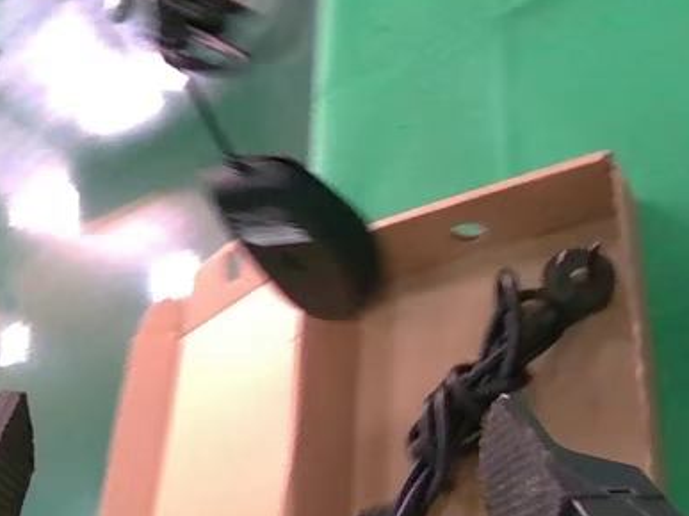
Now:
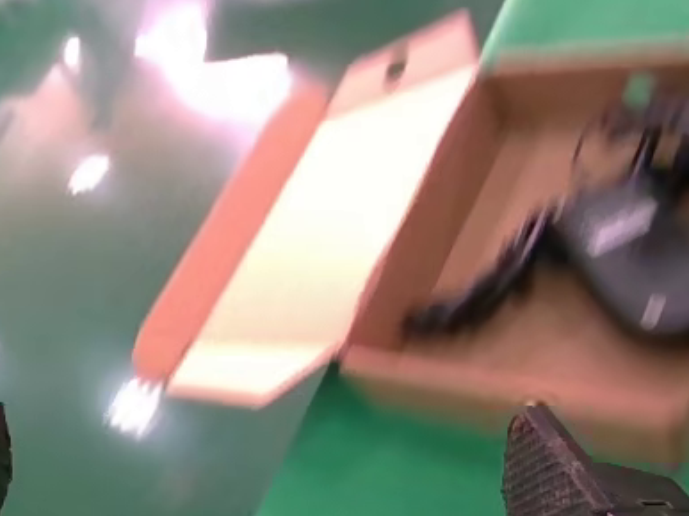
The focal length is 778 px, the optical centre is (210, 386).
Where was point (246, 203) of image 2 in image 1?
[137, 449]
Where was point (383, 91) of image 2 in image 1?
[230, 290]
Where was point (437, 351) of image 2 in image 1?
out of view
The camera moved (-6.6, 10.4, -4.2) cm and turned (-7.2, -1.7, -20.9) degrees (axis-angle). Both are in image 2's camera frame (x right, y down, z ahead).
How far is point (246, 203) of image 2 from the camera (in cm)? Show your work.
In image 1: (137, 449)
Lens distortion: small
With the camera's turn undone = (137, 449) rotated by (7.2, 1.7, 20.9) degrees = (160, 327)
Parallax in y = 327 - 203 = 124 px
Pixels from centre = 327 - 386 = -59 px
Depth = (focal length · move down - pixels from centre · move ahead) / parallax = (778 · 10.4 - (-59) · (-4.2)) / 124 = (8091.2 - 247.8) / 124 = 7843.4 / 124 = 63.3 cm
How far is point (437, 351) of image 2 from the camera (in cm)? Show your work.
In image 1: out of view, so can't triangulate
Depth by eye ≈ 47.9 cm
